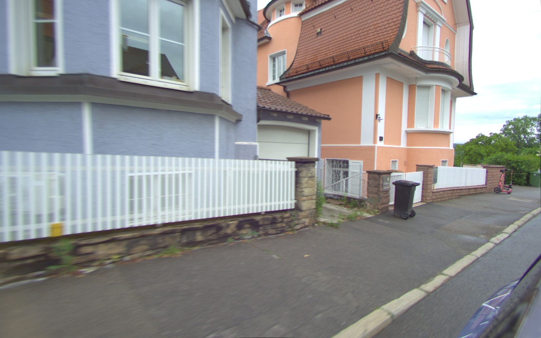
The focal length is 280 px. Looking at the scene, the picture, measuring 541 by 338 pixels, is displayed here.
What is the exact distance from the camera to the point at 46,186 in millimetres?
3026

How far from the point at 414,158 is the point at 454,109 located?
625 centimetres

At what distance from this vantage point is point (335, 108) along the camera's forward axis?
12300mm

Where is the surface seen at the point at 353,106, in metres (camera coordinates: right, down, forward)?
(3.59, -2.37, 11.64)

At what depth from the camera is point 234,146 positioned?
6.53 meters

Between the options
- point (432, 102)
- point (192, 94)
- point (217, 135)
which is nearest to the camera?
point (192, 94)

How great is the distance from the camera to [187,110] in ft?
15.8

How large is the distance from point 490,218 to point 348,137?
5.65 m

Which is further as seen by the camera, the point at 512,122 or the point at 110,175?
the point at 512,122

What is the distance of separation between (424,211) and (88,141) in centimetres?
837

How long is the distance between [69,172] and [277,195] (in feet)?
10.5

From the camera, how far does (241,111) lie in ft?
22.2

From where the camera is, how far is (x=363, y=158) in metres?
11.3

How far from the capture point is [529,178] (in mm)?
19768

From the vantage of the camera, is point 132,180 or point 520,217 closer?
point 132,180

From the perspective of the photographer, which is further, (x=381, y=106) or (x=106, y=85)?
(x=381, y=106)

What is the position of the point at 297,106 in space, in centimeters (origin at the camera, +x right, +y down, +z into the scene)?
(97, -186, 902)

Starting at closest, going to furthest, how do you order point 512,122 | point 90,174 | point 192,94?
point 90,174
point 192,94
point 512,122

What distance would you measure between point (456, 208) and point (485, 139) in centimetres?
6765

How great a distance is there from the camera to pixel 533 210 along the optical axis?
355 inches

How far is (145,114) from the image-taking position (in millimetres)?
4379

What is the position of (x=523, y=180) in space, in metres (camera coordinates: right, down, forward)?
(17.87, 0.97, 19.44)

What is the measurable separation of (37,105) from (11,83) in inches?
21.3
